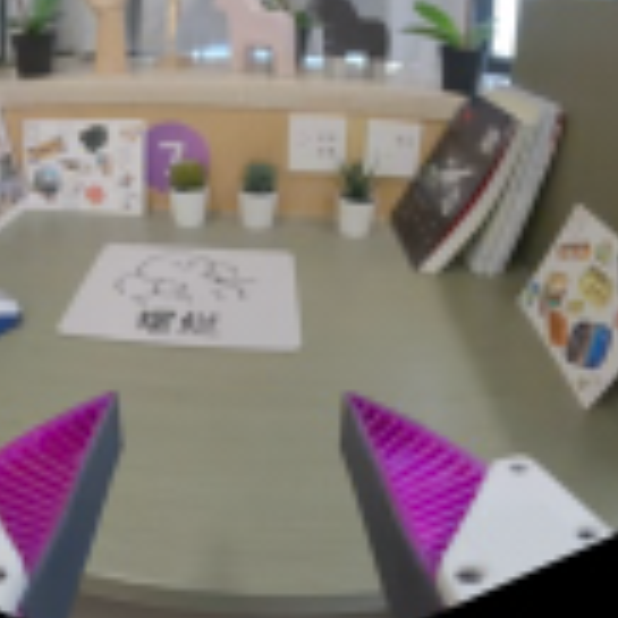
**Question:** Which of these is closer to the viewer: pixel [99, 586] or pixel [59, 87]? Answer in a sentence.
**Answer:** Pixel [99, 586] is in front.

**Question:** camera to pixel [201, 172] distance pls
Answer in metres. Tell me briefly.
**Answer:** 0.699m or so.

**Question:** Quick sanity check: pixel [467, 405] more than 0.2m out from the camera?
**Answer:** Yes

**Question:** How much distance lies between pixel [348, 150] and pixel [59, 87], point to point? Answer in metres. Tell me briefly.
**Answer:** Around 0.463m.

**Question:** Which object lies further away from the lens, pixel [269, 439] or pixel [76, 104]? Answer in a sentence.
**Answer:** Pixel [76, 104] is further.

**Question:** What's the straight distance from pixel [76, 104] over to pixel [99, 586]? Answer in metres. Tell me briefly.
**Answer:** Around 0.671m.

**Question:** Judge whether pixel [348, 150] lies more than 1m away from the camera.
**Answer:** No

